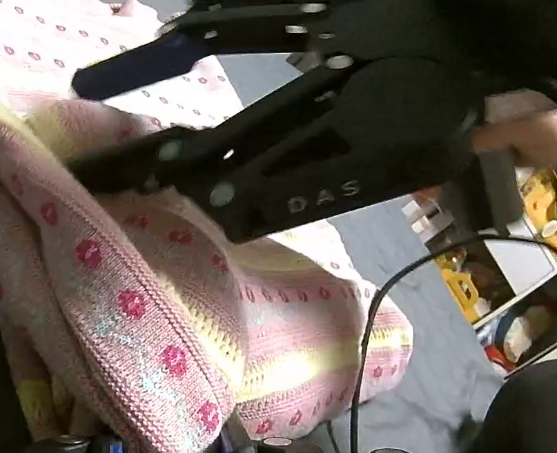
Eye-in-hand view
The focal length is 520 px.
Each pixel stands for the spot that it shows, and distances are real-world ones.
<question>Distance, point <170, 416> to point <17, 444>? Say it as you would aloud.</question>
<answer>six centimetres</answer>
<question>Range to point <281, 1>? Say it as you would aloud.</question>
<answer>twenty-one centimetres</answer>
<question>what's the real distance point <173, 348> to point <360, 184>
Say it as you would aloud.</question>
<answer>eight centimetres</answer>
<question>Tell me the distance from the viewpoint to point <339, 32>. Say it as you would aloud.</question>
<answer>eighteen centimetres</answer>
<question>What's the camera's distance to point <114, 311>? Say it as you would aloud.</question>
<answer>eleven centimetres</answer>
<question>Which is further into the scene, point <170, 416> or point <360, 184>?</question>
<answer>point <360, 184></answer>
